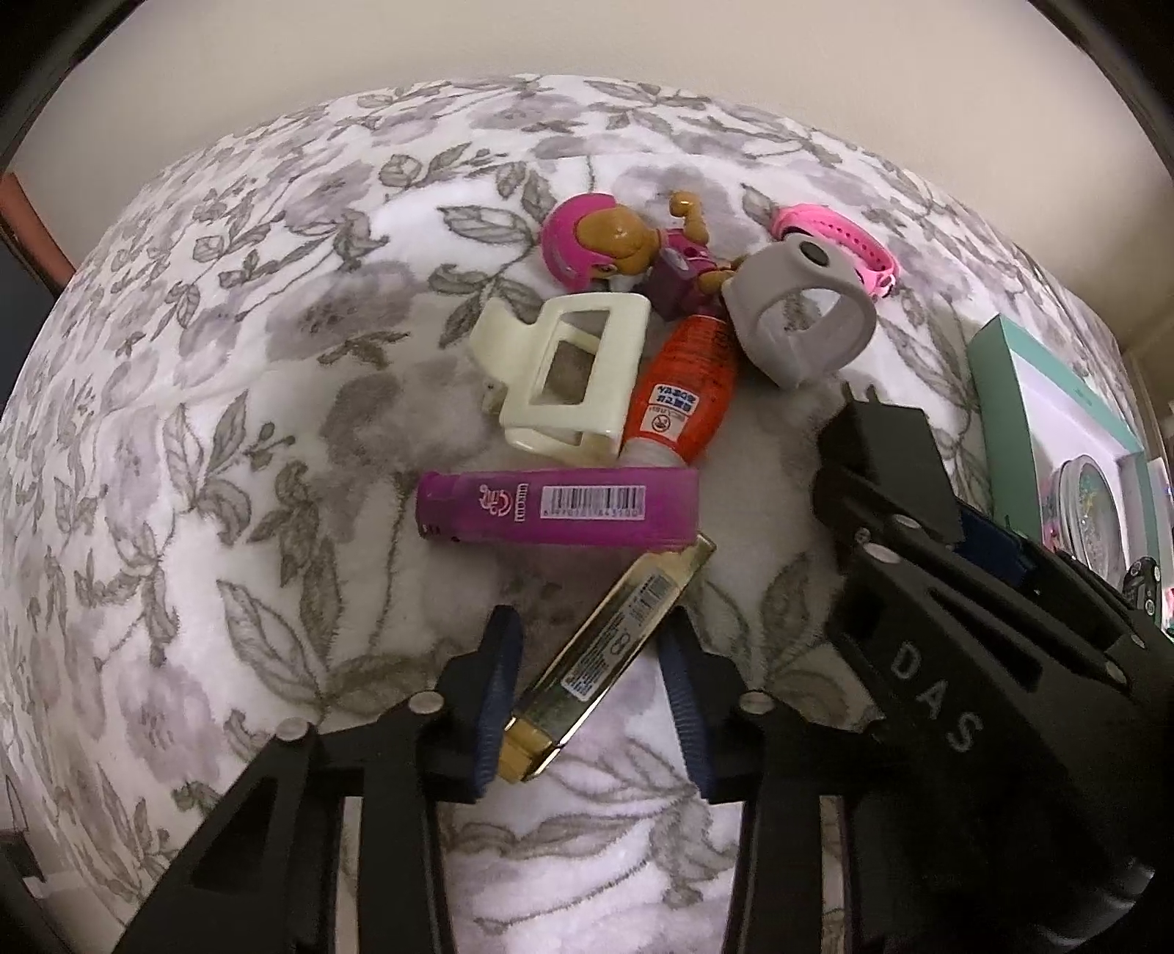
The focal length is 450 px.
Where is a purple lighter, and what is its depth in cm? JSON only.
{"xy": [646, 508], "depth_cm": 10.4}
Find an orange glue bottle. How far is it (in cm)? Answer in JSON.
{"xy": [682, 395], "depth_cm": 12.7}
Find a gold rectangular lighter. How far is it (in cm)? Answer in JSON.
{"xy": [552, 710], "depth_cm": 9.5}
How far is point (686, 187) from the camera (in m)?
0.184
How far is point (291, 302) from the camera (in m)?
0.161
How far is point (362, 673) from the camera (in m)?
0.119
